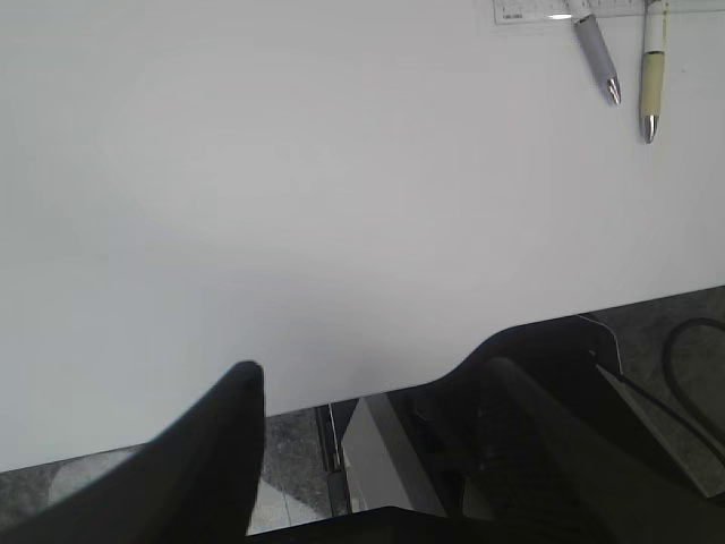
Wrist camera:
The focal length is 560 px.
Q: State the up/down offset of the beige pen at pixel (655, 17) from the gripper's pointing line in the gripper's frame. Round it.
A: up by 8 centimeters
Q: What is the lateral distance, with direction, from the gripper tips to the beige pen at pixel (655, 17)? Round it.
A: right by 18 centimeters
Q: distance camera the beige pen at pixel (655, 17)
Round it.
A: 35 centimeters
